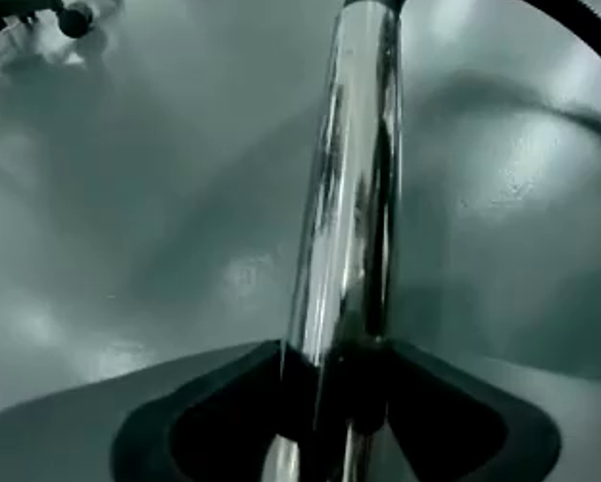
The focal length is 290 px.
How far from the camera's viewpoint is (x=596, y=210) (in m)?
0.167

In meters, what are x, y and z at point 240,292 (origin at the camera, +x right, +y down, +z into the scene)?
(-0.040, 0.035, 0.194)

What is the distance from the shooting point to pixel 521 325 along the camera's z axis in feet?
0.503

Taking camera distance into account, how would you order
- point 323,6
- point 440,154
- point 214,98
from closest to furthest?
1. point 440,154
2. point 214,98
3. point 323,6

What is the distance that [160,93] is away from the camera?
287mm

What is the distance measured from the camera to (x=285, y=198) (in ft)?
0.708

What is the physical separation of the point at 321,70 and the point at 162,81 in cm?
18.9

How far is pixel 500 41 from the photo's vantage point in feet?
0.839

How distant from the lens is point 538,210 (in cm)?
17.7

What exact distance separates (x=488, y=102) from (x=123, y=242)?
1.130ft

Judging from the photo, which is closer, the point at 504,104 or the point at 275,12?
the point at 504,104

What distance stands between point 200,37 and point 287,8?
0.421ft

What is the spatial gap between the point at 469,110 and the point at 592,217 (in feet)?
0.462

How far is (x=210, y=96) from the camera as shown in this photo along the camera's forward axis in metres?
0.272

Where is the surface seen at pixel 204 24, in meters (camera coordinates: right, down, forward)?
(-0.146, -0.307, 0.343)

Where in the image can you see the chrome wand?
[360, 160]

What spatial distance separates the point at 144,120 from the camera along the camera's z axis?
27.3cm

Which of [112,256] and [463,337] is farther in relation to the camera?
[112,256]
